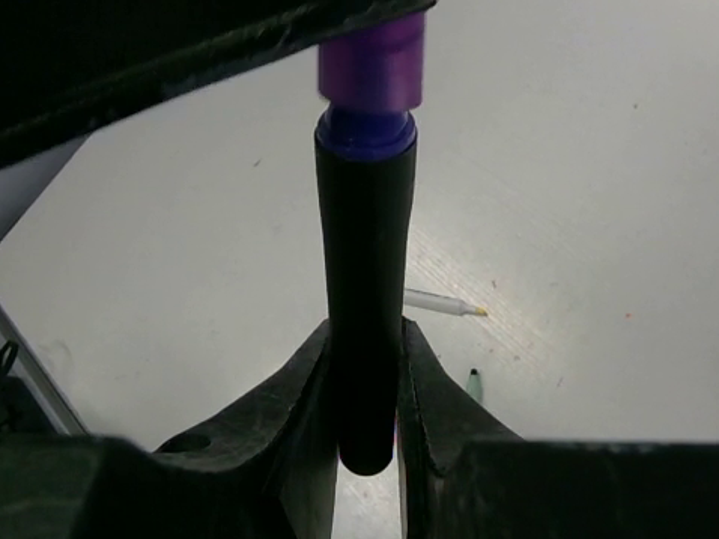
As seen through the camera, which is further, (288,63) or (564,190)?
(288,63)

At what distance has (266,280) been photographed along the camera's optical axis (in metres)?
0.571

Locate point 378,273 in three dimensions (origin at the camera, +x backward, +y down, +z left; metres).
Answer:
(-0.102, 0.001, -0.003)

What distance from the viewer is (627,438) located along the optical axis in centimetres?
42.3

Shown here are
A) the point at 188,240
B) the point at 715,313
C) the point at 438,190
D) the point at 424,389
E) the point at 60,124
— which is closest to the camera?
the point at 60,124

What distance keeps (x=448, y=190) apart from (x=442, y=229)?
0.124 feet

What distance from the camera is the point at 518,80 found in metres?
0.536

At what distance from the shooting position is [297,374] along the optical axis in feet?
0.352

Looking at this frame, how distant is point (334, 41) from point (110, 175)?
26.49 inches

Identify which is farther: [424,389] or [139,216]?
[139,216]

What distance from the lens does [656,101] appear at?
1.590ft

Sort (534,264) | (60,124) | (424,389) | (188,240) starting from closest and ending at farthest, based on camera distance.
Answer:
(60,124)
(424,389)
(534,264)
(188,240)

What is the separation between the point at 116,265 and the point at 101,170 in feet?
0.415

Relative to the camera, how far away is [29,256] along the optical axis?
2.286ft

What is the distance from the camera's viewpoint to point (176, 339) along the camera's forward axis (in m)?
0.590

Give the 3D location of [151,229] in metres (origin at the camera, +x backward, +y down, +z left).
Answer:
(-0.642, -0.043, 0.222)

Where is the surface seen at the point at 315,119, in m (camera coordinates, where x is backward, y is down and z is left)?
(-0.605, -0.153, 0.045)

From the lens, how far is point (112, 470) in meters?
0.035

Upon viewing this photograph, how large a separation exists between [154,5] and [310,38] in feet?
0.059

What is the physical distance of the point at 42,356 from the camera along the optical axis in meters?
0.648

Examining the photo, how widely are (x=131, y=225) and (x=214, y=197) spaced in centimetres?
10.5

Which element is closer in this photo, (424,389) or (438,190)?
(424,389)

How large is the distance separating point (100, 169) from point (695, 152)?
0.620 metres
